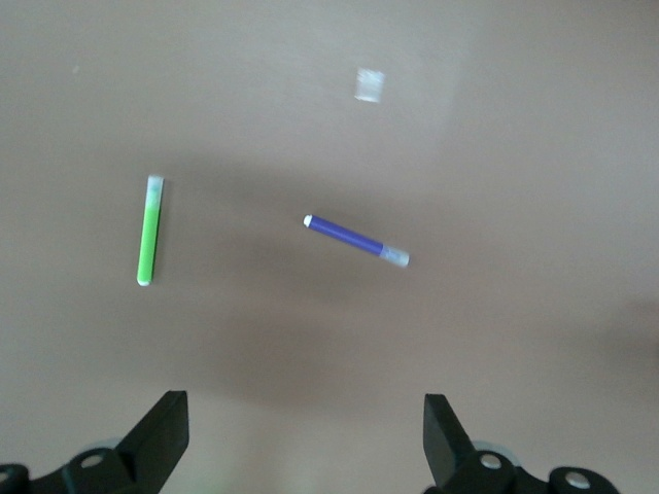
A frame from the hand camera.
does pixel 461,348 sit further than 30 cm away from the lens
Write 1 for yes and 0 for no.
1

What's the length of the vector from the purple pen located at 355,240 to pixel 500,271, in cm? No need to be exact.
The vector from the purple pen located at 355,240 to pixel 500,271 has a length of 19 cm.

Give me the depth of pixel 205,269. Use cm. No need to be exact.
The distance between the lens and pixel 205,269 is 48 cm.

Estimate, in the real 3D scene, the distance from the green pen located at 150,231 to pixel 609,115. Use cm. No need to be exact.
The distance separating the green pen located at 150,231 and pixel 609,115 is roughly 53 cm.

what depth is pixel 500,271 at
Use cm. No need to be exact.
In camera coordinates, pixel 500,271 has a depth of 49 cm.

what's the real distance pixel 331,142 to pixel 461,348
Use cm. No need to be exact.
Pixel 331,142 and pixel 461,348 sit about 31 cm from each other.

